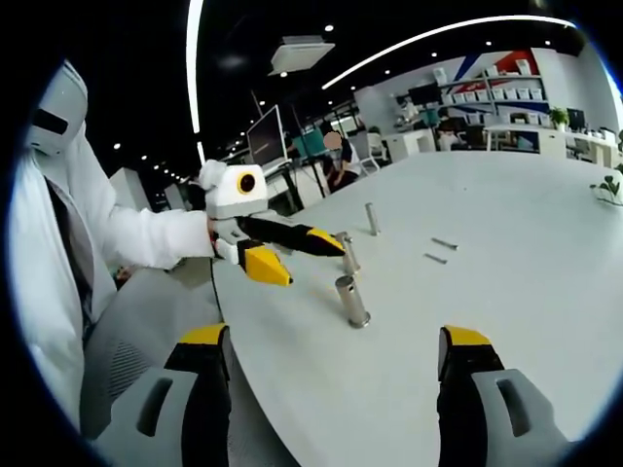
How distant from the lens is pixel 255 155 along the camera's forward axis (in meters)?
0.955

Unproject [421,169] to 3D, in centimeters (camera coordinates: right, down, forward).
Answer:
(38.1, -26.8, 71.4)

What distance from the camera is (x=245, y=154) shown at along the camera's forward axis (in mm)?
4419

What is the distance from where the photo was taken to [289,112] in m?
1.798

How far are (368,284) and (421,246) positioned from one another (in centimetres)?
11.1

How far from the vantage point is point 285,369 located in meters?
0.194

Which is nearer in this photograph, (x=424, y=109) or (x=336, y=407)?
(x=336, y=407)

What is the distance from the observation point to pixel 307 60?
2528 mm

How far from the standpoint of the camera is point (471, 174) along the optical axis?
1.660 ft

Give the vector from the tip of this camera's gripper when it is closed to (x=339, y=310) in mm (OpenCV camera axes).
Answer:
(15, 30, 127)

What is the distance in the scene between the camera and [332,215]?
577 mm

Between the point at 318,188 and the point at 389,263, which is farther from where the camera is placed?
the point at 318,188

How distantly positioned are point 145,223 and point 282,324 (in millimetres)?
268

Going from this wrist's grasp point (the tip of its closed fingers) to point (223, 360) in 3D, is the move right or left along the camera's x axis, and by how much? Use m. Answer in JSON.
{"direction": "left", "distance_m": 0.052}

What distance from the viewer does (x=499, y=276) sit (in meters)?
0.186

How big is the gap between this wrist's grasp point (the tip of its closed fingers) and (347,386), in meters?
0.084

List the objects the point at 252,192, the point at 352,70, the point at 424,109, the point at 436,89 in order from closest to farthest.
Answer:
the point at 252,192
the point at 436,89
the point at 424,109
the point at 352,70

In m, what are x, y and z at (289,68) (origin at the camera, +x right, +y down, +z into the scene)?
(-0.590, -2.916, 2.633)

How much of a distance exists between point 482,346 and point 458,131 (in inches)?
188.58

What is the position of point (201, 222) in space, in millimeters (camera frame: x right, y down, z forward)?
(-167, -22, 249)

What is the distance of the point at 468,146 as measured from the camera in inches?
123.16

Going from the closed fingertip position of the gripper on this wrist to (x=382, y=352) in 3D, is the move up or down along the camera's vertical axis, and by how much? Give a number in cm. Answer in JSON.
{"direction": "down", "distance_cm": 5.1}

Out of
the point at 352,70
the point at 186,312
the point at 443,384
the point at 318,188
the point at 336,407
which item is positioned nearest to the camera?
the point at 443,384

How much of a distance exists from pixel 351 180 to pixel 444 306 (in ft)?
7.684

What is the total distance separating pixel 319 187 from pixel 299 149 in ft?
1.452

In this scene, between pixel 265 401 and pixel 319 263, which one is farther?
pixel 319 263

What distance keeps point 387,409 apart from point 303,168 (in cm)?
223.5
